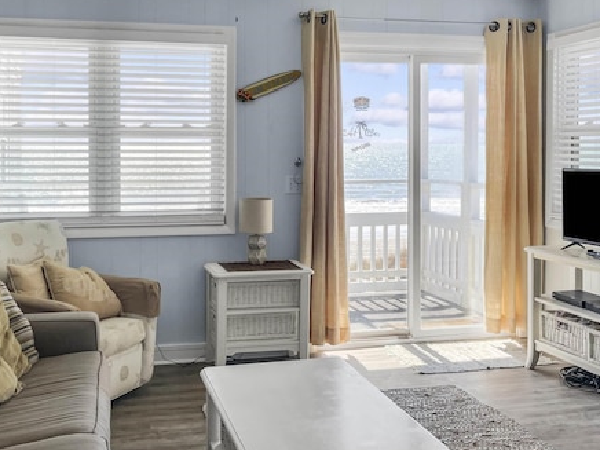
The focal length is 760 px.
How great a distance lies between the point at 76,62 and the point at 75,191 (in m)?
0.81

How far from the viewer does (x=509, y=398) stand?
4.26 meters

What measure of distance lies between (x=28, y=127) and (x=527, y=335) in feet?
11.5

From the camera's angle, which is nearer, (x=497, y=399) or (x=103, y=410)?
(x=103, y=410)

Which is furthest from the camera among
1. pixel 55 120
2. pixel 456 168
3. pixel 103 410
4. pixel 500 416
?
pixel 456 168

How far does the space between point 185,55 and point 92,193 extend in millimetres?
1076

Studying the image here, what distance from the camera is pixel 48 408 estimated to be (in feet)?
8.50

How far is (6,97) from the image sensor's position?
4655 mm

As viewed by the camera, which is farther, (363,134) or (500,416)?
(363,134)

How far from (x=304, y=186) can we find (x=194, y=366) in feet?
4.59

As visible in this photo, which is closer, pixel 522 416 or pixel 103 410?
pixel 103 410

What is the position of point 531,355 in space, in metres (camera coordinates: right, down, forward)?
(1.47, 0.83, 4.85)

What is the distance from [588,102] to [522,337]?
1706 millimetres

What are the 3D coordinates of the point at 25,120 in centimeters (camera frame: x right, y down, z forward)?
(-172, -65, 469)

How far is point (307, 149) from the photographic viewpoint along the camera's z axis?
16.7ft

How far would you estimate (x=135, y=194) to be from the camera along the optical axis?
4.92 meters

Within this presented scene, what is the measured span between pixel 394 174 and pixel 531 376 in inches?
66.4

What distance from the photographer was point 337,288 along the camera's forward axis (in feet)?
17.1

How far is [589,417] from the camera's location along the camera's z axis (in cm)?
394

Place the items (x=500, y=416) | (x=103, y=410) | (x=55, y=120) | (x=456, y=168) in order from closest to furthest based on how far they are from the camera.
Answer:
1. (x=103, y=410)
2. (x=500, y=416)
3. (x=55, y=120)
4. (x=456, y=168)

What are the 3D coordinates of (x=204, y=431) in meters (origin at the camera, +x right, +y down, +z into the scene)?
(-0.47, 1.02, 3.66)

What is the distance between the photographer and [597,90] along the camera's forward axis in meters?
5.07

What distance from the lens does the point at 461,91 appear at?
5613 mm
